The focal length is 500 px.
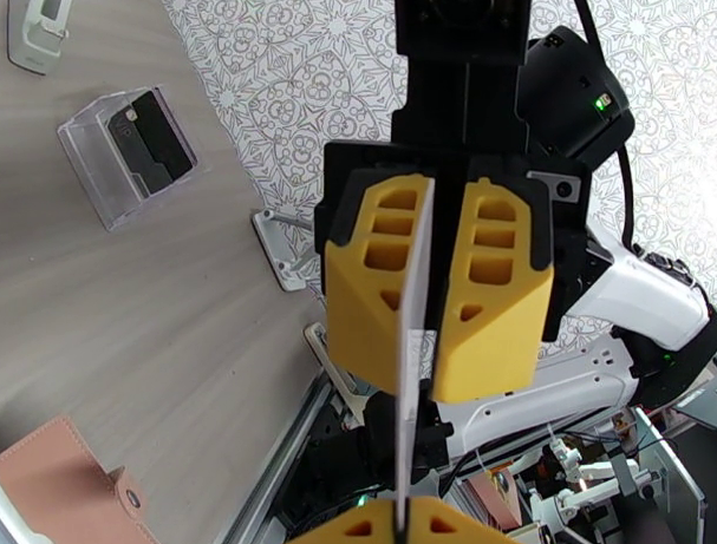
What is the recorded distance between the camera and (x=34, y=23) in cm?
31.8

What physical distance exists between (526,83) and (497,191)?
0.349 feet

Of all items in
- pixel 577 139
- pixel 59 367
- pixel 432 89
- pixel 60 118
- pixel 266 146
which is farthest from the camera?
pixel 266 146

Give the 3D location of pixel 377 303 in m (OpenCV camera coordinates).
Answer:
(0.004, 0.007, 0.108)

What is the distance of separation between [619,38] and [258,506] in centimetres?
78.7

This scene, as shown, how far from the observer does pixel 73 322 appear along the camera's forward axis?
30.6 cm

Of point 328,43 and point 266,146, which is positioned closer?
point 328,43

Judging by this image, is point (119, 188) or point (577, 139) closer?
point (577, 139)

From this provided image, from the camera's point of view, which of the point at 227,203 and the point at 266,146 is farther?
the point at 266,146

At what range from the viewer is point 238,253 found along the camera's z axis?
0.593 metres

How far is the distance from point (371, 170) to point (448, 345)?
6.8 centimetres

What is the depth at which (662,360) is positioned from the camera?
1.297ft

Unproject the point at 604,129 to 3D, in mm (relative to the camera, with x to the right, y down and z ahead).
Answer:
(120, -71, 215)

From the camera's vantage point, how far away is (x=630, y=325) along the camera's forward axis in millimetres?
360

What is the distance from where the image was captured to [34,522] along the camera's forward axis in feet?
0.620

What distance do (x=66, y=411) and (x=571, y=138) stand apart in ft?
1.083

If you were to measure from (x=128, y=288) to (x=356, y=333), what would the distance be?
0.330m

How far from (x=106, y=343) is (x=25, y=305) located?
0.077m

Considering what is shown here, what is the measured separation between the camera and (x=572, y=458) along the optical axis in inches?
51.24

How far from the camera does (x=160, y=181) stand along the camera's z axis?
1.342ft

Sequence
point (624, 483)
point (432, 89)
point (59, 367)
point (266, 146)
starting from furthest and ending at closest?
point (624, 483) > point (266, 146) > point (59, 367) > point (432, 89)

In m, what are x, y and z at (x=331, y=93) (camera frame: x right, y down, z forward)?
(-0.043, -0.273, 0.728)

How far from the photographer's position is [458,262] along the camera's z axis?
0.391 ft
